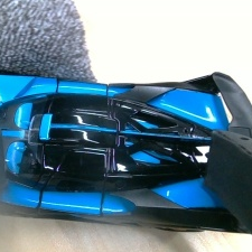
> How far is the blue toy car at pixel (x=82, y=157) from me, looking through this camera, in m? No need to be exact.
0.09 metres
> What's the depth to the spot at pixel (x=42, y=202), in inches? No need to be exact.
4 inches
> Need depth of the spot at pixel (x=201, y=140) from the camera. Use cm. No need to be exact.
10 centimetres
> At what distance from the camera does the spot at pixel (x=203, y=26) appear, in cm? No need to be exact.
18 centimetres
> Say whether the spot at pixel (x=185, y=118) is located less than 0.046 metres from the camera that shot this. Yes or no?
no
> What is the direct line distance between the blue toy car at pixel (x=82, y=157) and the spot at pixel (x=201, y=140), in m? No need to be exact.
0.05 metres
